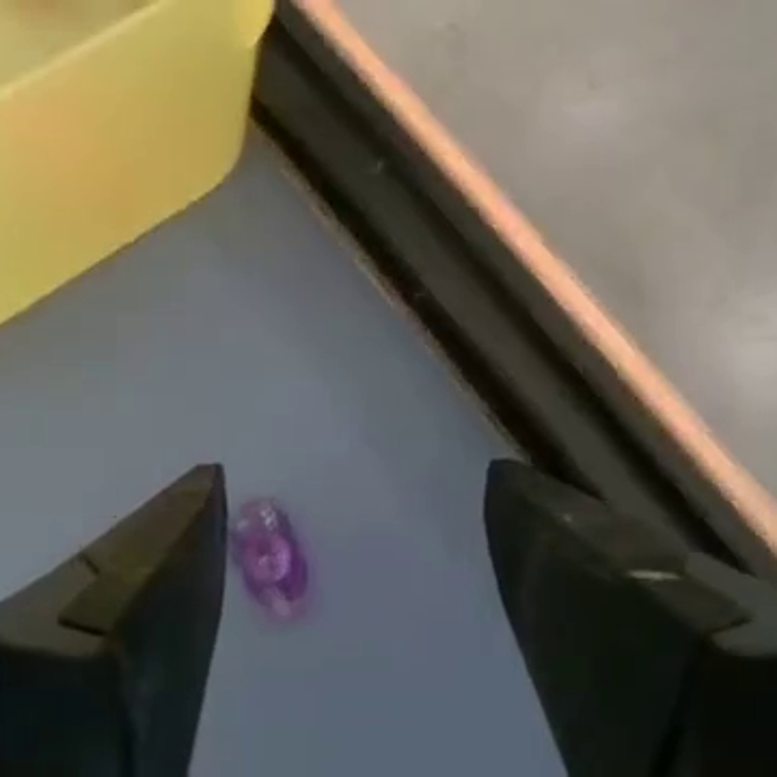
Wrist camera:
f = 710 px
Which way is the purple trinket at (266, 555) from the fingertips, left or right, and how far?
left: 0.014 m
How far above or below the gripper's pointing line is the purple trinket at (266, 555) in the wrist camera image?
down: 0.028 m
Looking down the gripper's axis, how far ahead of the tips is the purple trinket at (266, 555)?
0.028 m
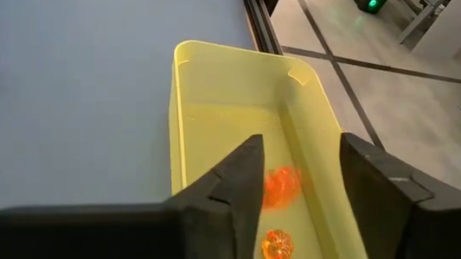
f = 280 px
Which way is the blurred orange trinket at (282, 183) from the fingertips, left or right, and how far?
left: 0.003 m
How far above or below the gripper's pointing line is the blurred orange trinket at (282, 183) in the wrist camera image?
down: 0.096 m
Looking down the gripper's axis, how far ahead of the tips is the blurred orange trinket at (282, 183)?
0.108 m
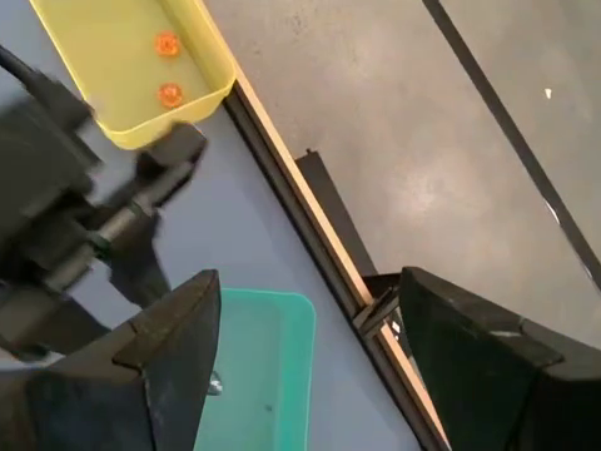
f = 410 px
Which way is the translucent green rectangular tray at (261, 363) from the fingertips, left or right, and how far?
left: 0.019 m
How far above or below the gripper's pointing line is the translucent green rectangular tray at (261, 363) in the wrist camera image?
down: 0.203 m
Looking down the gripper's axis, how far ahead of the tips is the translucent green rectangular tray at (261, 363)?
0.219 m
